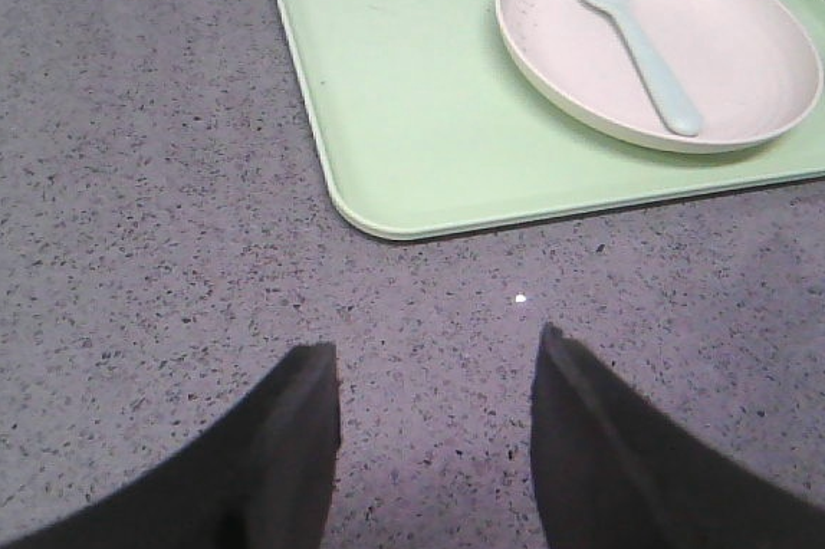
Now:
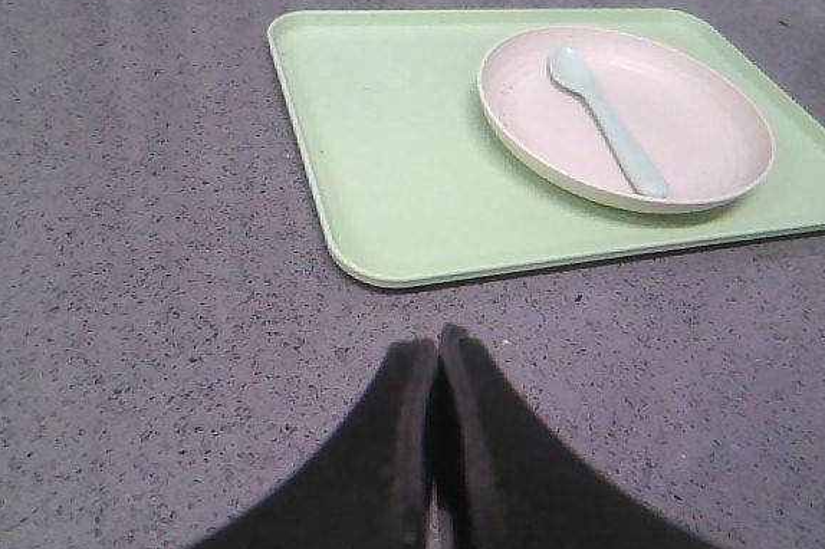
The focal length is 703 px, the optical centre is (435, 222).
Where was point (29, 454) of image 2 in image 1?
[14, 426]
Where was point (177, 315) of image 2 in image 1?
[169, 270]
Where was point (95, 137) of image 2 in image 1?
[76, 66]
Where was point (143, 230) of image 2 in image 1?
[130, 173]
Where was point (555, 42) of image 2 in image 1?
out of view
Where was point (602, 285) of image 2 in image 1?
[626, 233]
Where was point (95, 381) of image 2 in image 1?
[82, 344]
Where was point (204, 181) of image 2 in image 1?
[196, 117]
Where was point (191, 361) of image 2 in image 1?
[185, 321]
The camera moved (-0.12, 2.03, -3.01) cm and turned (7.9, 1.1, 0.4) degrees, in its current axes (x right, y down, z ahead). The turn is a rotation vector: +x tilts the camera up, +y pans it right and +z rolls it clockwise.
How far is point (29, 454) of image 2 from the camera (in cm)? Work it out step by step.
Match in image 1: (14, 426)
Lens distortion: small
Corrected for the turn = (14, 426) rotated by (-7.9, -1.1, -0.4) degrees = (-26, 543)
Parallax in y = 543 − 454 = 89 px
Pixels from centre = 543 − 222 = 321 px
Depth = (focal length × move down − pixels from centre × move ahead) / parallax = (703 × 2.03 − 321 × (-3.01)) / 89 = (1427.09 − (-966.21)) / 89 = 2393.3 / 89 = 26.9 cm
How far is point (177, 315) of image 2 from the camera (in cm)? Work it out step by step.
Match in image 1: (169, 270)
Lens distortion: small
Corrected for the turn = (169, 270) rotated by (-7.9, -1.1, -0.4) degrees = (149, 372)
Parallax in y = 372 − 315 = 57 px
Pixels from centre = 372 − 222 = 150 px
Depth = (focal length × move down − pixels from centre × move ahead) / parallax = (703 × 2.03 − 150 × (-3.01)) / 57 = (1427.09 − (-451.5)) / 57 = 1878.59 / 57 = 33.0 cm
